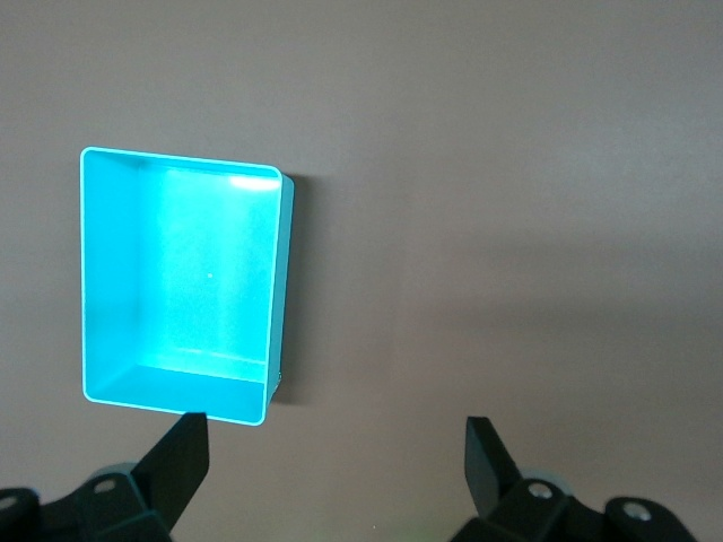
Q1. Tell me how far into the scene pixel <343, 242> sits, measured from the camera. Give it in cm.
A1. 60.3 cm.

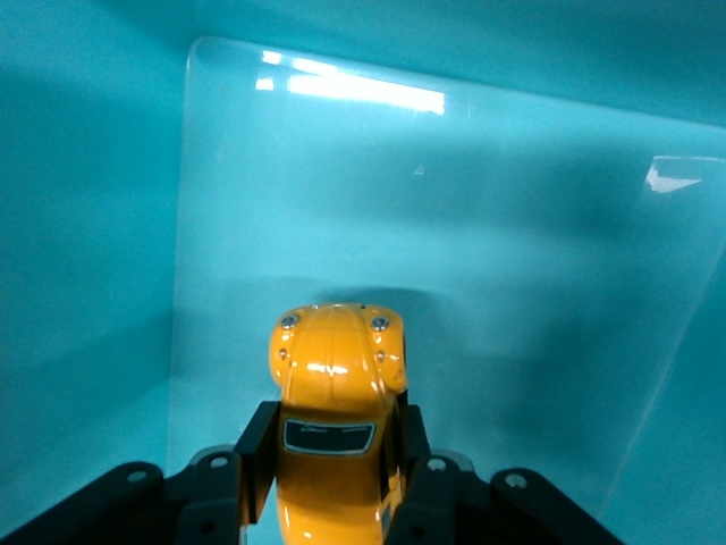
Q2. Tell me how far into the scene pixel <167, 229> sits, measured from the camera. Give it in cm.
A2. 19.1 cm.

